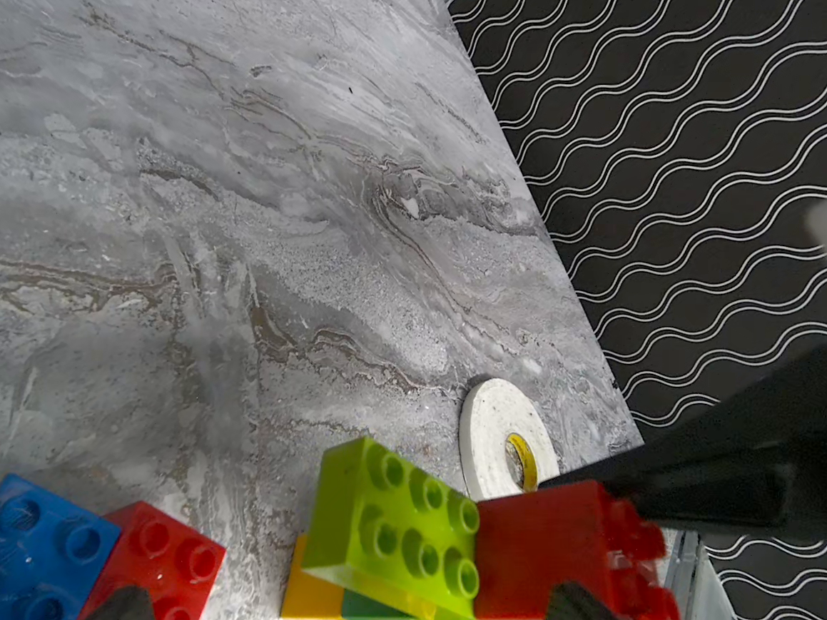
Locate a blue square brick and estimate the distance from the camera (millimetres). 18,565, 115 millimetres
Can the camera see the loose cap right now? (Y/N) N.
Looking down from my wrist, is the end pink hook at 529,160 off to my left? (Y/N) Not in frame.
